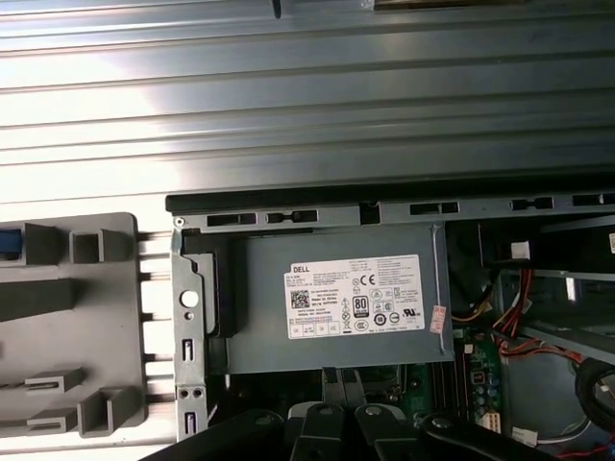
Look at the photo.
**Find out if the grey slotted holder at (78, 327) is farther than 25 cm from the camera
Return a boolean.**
True

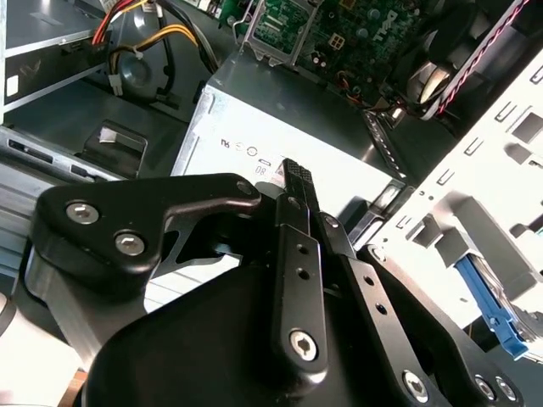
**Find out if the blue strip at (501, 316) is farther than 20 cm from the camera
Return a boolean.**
True

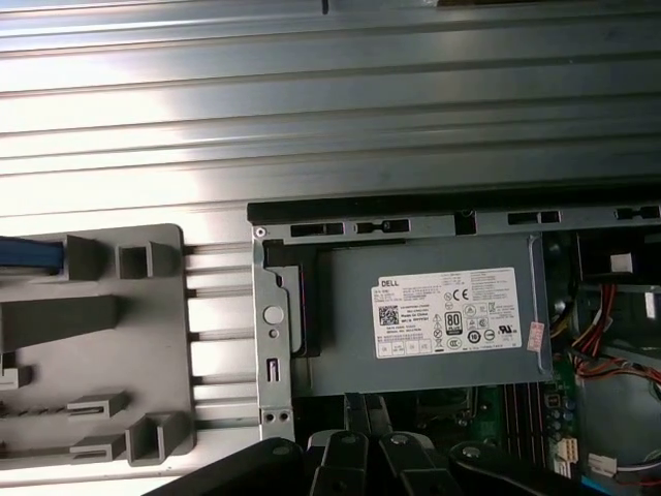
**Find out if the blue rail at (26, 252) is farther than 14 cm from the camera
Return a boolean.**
True

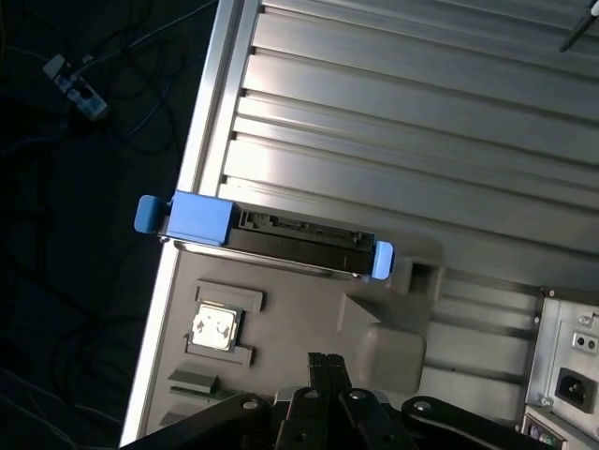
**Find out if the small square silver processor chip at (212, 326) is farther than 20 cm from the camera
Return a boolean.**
True

